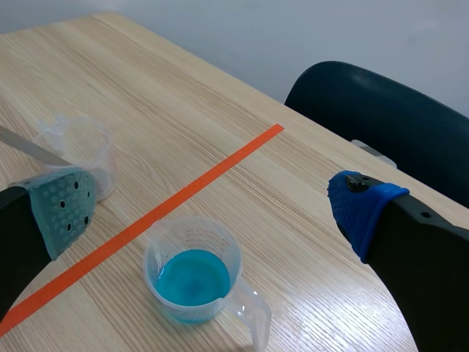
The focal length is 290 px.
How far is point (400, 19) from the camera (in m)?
1.06
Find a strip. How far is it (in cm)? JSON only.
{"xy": [46, 293], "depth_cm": 31.5}
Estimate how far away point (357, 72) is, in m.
0.59
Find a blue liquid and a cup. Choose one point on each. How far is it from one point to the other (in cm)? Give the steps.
Blue liquid: at (194, 278), depth ≈ 33.0 cm
Cup: at (181, 235), depth ≈ 31.0 cm
Offset in the image plane ≈ 5.5 cm
Depth offset = 33.0 - 31.0 = 2.0 cm
Total distance = sqrt(offset in the image plane^2 + depth offset^2) = sqrt(5.5^2 + 2.0^2) = 5.9 cm
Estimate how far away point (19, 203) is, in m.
0.08
